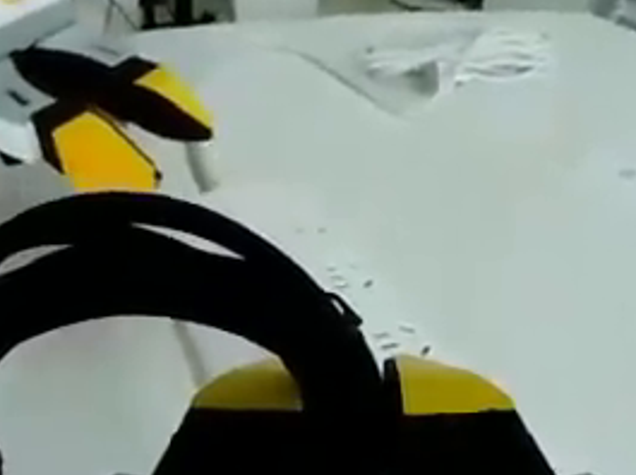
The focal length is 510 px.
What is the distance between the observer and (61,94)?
0.708 feet

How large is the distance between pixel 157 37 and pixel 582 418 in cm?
59.9

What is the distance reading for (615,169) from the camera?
380 millimetres

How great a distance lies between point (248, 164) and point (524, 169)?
0.703 ft

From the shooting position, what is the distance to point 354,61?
53.3cm

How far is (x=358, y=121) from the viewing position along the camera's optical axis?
432 mm

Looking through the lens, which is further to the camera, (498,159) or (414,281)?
(498,159)

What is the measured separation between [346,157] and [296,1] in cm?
195.9

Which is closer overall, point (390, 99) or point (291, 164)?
point (291, 164)

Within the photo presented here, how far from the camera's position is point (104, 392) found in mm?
211

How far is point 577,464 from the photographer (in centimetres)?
19.2

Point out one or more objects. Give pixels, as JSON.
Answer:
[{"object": "coiled black cable", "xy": [109, 361]}]

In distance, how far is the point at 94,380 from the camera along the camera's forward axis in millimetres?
215

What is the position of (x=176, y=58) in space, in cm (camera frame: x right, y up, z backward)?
(-15.9, 19.1, -52.1)

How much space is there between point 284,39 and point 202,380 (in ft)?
1.56

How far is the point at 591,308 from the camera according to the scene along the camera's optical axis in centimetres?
26.6

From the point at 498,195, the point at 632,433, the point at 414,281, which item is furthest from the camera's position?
the point at 498,195

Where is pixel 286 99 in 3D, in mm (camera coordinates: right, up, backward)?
(-30, 126, -457)
